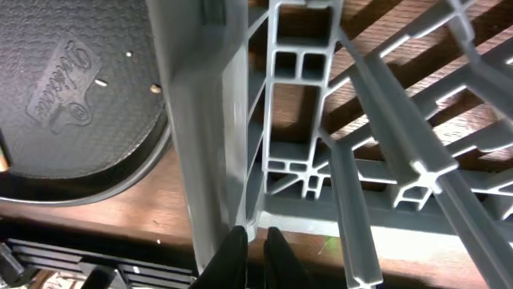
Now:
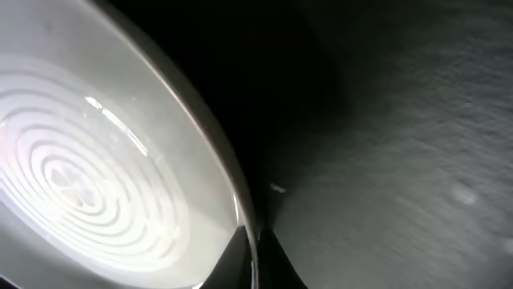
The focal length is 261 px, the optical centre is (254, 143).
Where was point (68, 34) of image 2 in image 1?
out of view
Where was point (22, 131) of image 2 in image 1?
out of view
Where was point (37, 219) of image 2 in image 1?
out of view
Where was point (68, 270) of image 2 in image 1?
out of view
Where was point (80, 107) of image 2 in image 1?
out of view
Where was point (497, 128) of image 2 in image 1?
out of view
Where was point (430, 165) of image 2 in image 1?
out of view
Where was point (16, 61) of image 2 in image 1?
out of view
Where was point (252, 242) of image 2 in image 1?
on the gripper
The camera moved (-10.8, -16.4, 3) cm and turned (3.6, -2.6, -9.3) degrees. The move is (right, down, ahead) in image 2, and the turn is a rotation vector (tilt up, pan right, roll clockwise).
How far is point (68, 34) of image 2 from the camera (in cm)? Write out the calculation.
Match in image 1: out of view, so can't triangulate
Estimated depth ~ 7.5 cm
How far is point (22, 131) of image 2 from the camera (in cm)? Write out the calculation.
Match in image 1: out of view, so can't triangulate
Estimated depth ~ 10.5 cm
